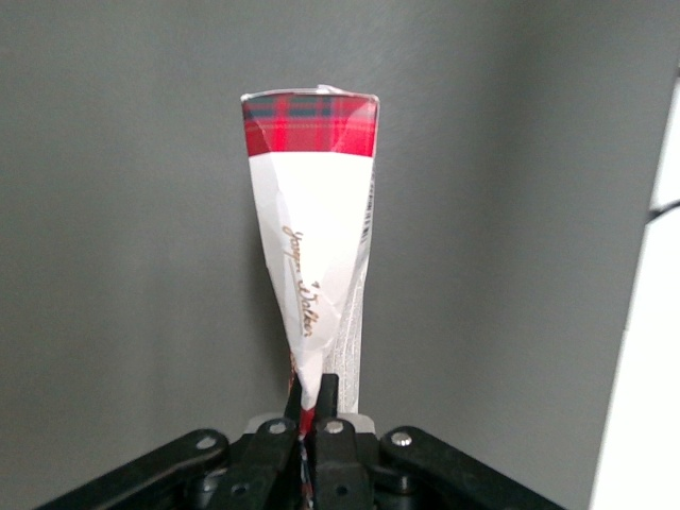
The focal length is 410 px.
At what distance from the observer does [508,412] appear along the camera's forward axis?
0.31 meters

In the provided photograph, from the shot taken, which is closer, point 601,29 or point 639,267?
point 601,29

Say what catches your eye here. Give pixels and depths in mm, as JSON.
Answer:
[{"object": "red cookie box", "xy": [311, 255], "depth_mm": 127}, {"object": "tray", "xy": [645, 351], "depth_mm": 309}]

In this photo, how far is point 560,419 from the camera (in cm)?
31.3

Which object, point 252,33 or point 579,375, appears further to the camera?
point 579,375

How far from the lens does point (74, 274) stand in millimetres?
271

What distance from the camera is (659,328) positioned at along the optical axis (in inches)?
12.10

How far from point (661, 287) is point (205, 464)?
33.8cm

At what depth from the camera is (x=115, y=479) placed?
3.72 inches

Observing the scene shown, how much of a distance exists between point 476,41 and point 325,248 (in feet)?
0.72

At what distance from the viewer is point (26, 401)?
0.921 ft

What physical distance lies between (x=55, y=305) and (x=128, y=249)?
6.2cm

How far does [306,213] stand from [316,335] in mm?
38

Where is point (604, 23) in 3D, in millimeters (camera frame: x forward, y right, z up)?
(273, 174, 158)

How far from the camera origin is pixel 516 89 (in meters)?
0.28

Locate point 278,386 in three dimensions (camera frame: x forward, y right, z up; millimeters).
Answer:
(293, -46, -89)

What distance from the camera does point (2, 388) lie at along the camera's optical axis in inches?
10.96

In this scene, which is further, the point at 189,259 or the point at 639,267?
the point at 639,267
